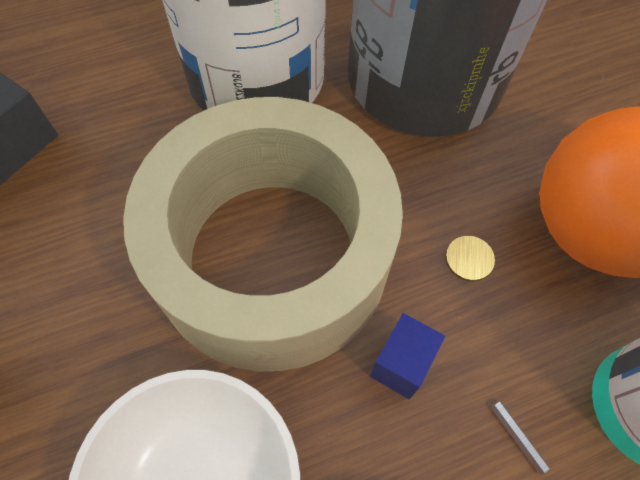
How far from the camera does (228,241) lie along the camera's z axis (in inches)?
10.38

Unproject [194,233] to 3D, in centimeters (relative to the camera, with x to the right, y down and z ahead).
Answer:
(-5.9, -0.3, 26.0)

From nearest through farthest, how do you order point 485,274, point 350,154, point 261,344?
point 261,344 < point 350,154 < point 485,274

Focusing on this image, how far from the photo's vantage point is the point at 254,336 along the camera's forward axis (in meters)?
0.194

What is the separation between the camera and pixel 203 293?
20.1 centimetres

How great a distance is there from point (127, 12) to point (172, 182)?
0.547ft

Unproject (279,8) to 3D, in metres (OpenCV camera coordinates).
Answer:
(-0.016, -0.094, 0.224)

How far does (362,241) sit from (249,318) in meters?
0.052

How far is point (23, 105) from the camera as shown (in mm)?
260

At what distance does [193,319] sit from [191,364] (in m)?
0.049

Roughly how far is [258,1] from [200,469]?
7.30 inches

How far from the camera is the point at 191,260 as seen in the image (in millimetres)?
258

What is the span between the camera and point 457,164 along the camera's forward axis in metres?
0.284

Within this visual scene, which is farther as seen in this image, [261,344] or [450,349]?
[450,349]

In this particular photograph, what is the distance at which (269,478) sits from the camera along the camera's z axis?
0.687 ft

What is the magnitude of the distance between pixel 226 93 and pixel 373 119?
81mm

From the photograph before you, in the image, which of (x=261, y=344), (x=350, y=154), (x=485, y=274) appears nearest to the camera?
(x=261, y=344)

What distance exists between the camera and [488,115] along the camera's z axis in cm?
28.7

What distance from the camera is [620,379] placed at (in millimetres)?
212

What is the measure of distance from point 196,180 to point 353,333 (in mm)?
95

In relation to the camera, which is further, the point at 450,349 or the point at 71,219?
the point at 71,219

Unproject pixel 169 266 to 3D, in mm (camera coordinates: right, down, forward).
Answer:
(-56, 10, 205)

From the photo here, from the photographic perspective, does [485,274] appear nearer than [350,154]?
No
